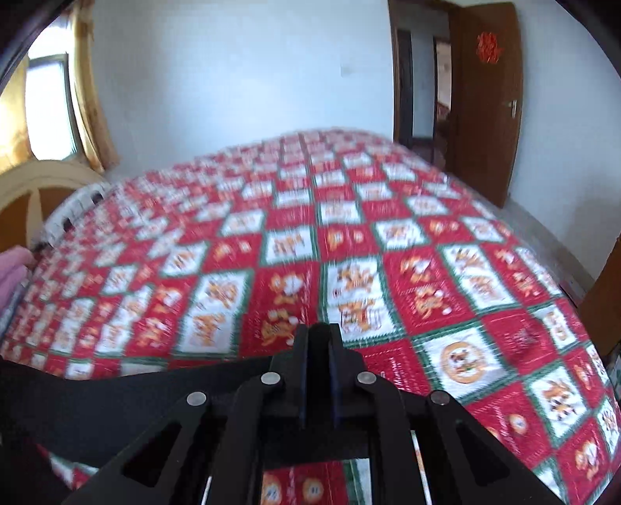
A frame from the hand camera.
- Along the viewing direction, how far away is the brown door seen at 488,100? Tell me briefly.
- 138.7 centimetres.
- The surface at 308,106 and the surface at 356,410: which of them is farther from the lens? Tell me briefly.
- The surface at 308,106 is farther.
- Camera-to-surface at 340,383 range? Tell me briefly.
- Around 7.3 centimetres.
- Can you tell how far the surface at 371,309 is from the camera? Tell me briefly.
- It's 28.3 centimetres away.
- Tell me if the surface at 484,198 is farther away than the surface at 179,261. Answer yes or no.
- Yes.
